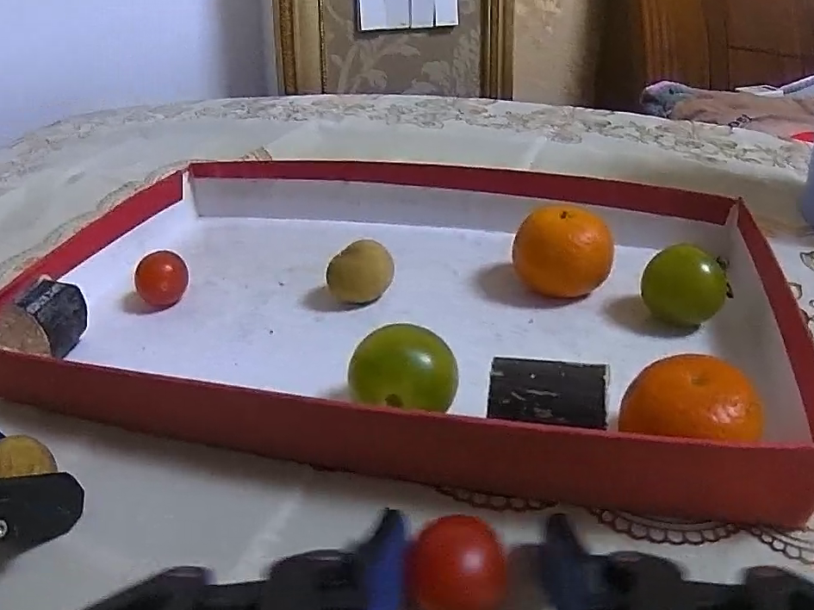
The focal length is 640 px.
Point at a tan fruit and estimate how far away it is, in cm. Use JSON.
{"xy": [359, 270], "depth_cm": 26.1}
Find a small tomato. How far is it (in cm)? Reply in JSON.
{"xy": [161, 278], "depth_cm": 26.3}
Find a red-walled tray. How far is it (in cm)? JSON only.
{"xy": [406, 444], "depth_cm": 17.3}
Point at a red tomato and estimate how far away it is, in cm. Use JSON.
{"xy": [457, 565], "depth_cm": 12.7}
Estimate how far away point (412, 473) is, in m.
0.183
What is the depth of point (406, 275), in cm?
29.5
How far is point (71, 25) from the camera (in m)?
0.726
